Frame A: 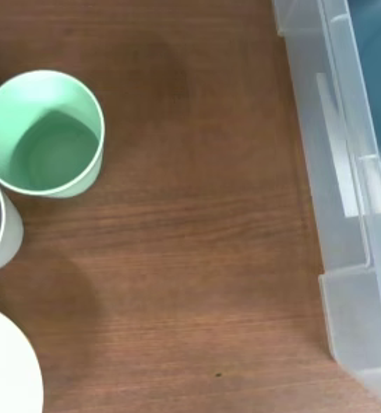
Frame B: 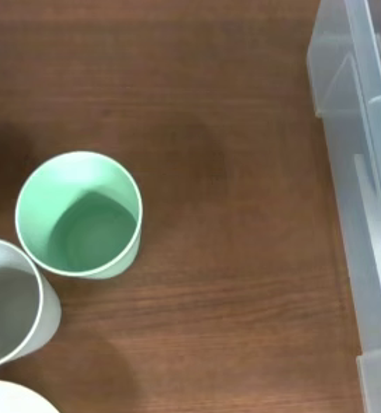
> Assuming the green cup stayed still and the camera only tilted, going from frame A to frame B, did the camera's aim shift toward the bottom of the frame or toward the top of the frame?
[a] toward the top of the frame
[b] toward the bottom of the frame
[a]
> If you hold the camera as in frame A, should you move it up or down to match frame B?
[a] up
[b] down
[a]
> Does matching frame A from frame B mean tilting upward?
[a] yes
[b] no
[b]
